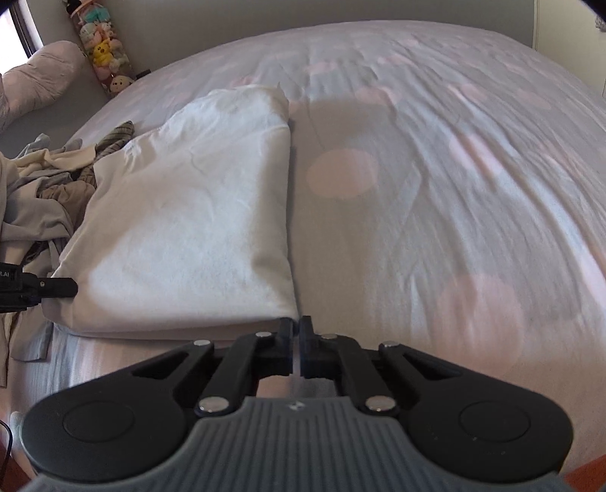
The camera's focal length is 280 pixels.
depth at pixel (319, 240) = 20 centimeters
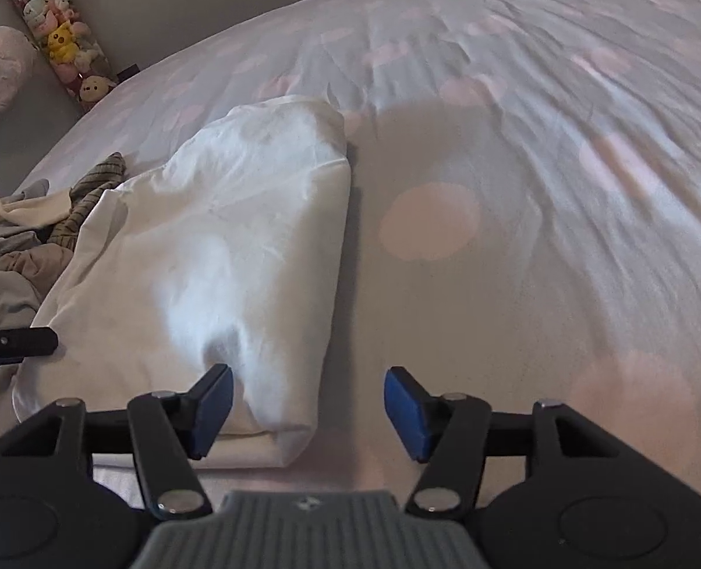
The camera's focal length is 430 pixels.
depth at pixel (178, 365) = 20 centimeters
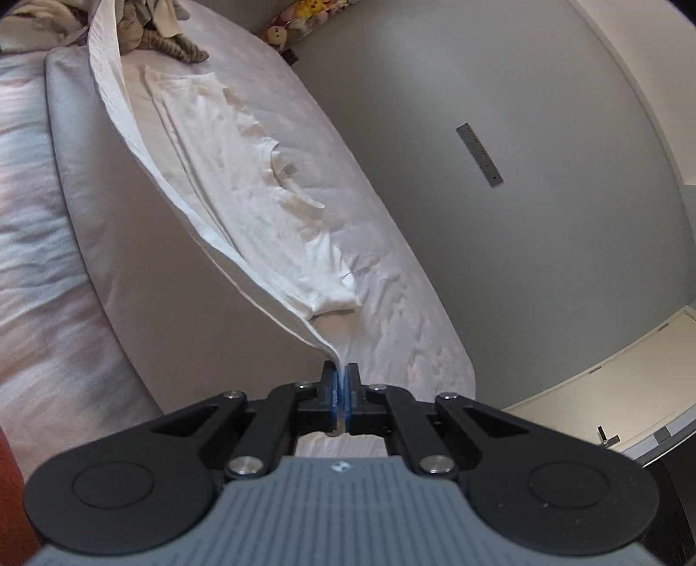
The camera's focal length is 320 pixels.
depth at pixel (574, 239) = 137 centimeters
